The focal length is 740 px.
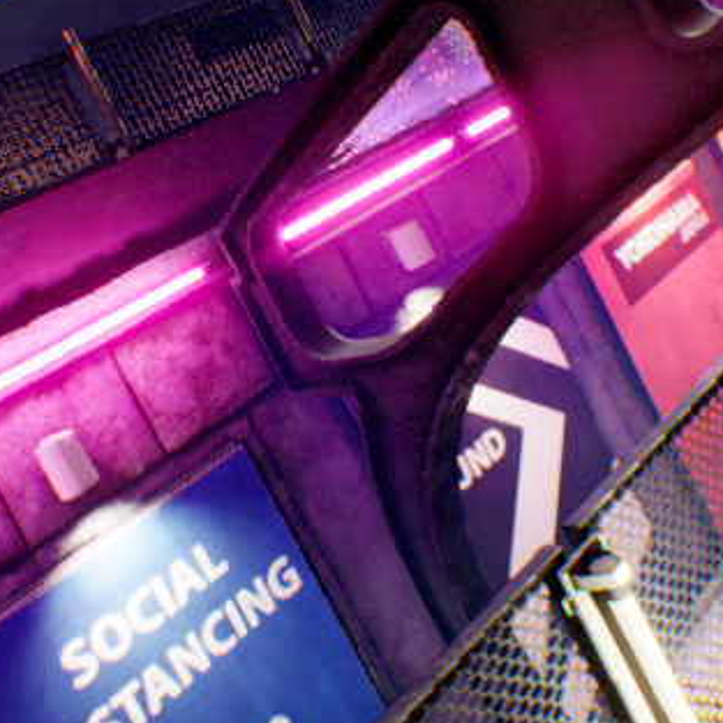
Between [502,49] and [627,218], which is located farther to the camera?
[627,218]

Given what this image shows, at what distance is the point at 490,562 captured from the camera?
7.57 m

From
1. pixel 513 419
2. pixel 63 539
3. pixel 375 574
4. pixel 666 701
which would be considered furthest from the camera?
pixel 513 419

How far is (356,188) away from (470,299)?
7.65ft

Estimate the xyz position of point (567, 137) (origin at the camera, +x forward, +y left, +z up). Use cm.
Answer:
(308, -82, 92)

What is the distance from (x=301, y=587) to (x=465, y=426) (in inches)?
89.1

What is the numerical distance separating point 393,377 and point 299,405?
194 cm

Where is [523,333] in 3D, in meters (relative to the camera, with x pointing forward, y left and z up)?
(8.09, -1.63, 0.33)

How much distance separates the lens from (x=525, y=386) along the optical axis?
8.04 metres

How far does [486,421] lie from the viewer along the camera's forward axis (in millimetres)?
7689

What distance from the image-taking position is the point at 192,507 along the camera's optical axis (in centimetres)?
586

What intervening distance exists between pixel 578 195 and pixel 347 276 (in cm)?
394

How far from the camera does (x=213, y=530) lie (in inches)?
234

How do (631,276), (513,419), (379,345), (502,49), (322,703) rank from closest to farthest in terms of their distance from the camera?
(502,49)
(379,345)
(322,703)
(513,419)
(631,276)

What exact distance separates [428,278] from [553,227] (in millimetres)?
4234

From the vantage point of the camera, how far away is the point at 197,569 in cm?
585

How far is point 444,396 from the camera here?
4463 mm

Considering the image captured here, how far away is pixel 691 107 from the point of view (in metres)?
2.70

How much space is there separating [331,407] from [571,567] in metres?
4.47

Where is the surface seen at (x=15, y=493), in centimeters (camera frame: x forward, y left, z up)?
(518, 251, -95)

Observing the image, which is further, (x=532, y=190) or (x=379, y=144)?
(x=379, y=144)

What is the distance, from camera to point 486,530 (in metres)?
7.57
